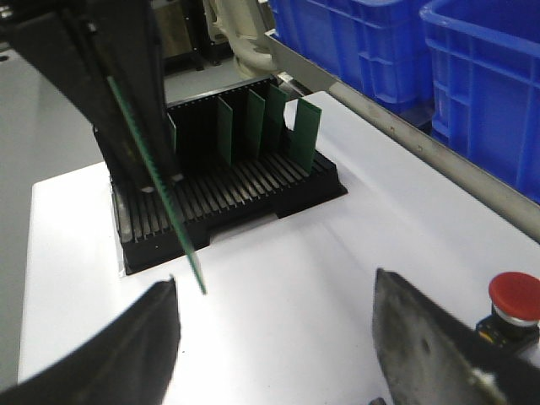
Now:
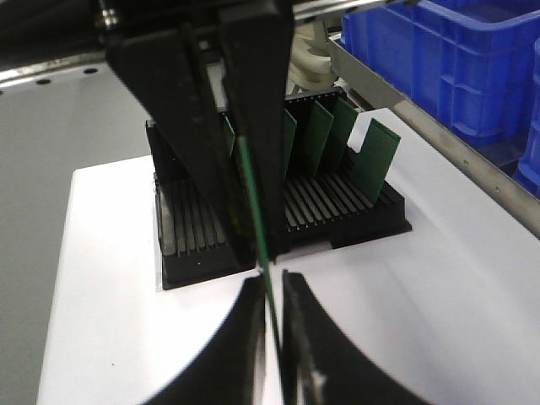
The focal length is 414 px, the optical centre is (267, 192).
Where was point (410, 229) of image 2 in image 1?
[346, 192]
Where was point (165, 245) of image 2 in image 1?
[123, 234]
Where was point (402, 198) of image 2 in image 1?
[334, 165]
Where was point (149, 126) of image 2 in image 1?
[96, 130]
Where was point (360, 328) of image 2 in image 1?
[305, 280]
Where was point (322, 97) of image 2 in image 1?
[255, 85]
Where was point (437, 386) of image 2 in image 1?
[371, 315]
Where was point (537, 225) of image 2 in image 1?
[453, 172]
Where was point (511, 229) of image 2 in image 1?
[433, 179]
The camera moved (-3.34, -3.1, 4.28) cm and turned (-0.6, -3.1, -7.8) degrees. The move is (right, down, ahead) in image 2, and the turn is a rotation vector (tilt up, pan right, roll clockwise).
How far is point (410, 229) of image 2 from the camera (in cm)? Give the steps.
Same point in image 1: (346, 192)
Lens distortion: small
Corrected for the turn = (346, 192) rotated by (0.6, 3.1, 7.8) degrees = (369, 200)
Parallax in x = 369 - 410 = -41 px
Pixels from centre = 369 - 267 = 102 px
Depth = (focal length × move right - pixels from centre × move ahead) / parallax = (414 × (-3.34) - 102 × 4.28) / (-41) = (-1382.76 - 436.56) / (-41) = -1819.32 / (-41) = 44.4 cm
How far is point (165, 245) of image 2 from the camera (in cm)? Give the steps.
Same point in image 1: (123, 234)
Lens distortion: small
Corrected for the turn = (123, 234) rotated by (0.6, 3.1, 7.8) degrees = (144, 211)
Parallax in y = 211 - 245 = -34 px
Pixels from centre = 211 - 192 = 19 px
Depth = (focal length × move down - pixels from centre × move ahead) / parallax = (414 × (-3.1) - 19 × 4.28) / (-34) = (-1283.4 - 81.32) / (-34) = -1364.72 / (-34) = 40.1 cm
